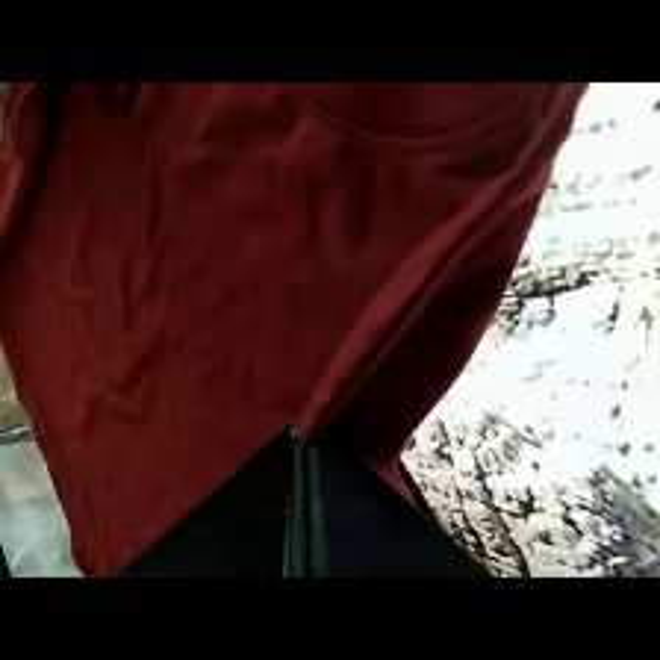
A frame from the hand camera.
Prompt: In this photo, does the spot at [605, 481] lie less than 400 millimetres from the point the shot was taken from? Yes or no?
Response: yes

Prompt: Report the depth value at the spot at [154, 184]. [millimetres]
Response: The spot at [154, 184] sits about 353 millimetres away.

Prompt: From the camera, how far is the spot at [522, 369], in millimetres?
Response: That's 213 millimetres.

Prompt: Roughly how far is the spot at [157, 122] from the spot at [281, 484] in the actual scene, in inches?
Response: 10.1 inches or so.

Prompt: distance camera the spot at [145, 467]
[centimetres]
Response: About 46.5 centimetres.

